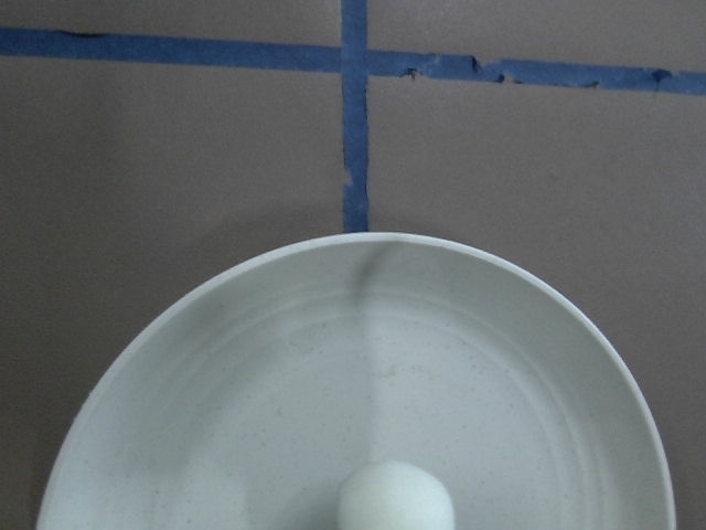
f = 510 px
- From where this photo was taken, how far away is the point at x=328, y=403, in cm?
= 18.1
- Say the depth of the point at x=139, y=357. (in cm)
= 15.0
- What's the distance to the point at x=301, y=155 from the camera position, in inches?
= 7.4
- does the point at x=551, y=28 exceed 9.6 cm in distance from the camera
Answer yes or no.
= Yes.
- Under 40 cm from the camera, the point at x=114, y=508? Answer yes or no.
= Yes.
